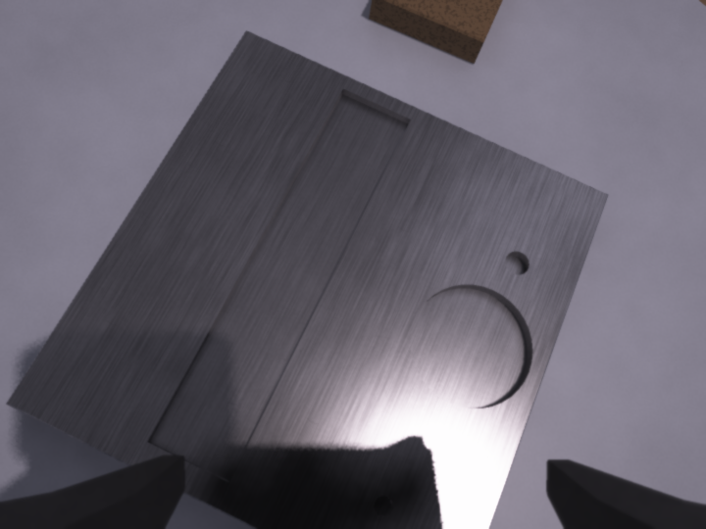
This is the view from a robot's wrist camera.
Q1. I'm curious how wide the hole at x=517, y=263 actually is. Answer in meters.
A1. 0.01

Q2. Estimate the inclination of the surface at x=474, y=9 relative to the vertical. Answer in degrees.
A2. 90

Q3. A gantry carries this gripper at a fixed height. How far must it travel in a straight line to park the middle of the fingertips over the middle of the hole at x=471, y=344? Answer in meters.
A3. 0.06

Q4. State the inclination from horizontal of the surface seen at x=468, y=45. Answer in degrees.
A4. 90

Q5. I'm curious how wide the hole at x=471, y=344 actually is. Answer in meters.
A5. 0.04

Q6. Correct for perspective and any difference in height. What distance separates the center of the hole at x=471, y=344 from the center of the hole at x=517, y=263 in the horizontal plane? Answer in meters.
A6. 0.03

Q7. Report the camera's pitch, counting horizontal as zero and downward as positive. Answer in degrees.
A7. 73

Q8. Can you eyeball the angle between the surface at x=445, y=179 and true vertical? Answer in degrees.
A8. 90

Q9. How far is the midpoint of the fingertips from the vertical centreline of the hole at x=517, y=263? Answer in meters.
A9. 0.09

